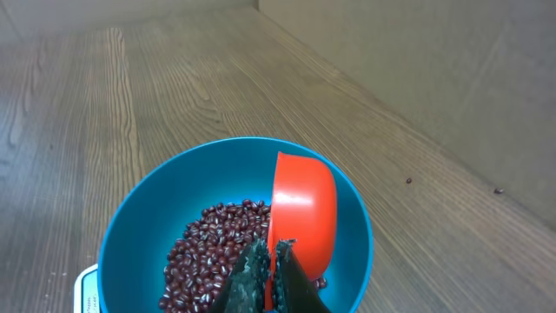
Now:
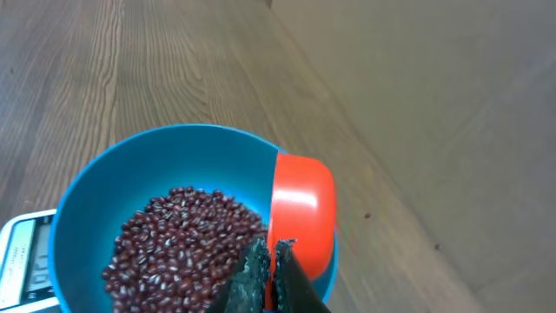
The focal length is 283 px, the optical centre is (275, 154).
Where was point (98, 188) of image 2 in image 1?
[133, 228]
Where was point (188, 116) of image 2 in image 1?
[206, 138]
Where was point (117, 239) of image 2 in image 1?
[165, 269]
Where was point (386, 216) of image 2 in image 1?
[429, 174]
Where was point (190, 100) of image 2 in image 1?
[205, 122]
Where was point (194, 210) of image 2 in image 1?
[228, 225]
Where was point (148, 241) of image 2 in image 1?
[192, 264]
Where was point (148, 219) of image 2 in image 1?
[188, 244]
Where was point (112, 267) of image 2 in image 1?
[167, 296]
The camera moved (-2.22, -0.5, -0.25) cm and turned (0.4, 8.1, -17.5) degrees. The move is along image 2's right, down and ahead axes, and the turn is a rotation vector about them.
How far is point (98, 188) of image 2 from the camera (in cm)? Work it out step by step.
Match in image 1: (133, 228)
Lens distortion: small
Without the rotation = (133, 228) rotated by (-0.4, -8.1, 17.5) degrees = (61, 180)
Shift in x = 61 − 98 = -37 px
Pixels from centre = 61 − 275 = -214 px
Depth = (focal length × move right − pixels from centre × move ahead) ÷ shift = (283 × (-2.22) − (-214) × (-0.25)) ÷ (-37) = (-628.26 − 53.5) ÷ (-37) = -681.76 ÷ (-37) = 18.4 cm
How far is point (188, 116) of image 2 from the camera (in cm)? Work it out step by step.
Match in image 1: (206, 138)
Lens distortion: small
Without the rotation = (206, 138) rotated by (-0.4, -8.1, 17.5) degrees = (171, 112)
Shift in x = 171 − 188 = -17 px
Pixels from centre = 171 − 275 = -104 px
Depth = (focal length × move right − pixels from centre × move ahead) ÷ shift = (283 × (-2.22) − (-104) × (-0.25)) ÷ (-17) = (-628.26 − 26) ÷ (-17) = -654.26 ÷ (-17) = 38.5 cm
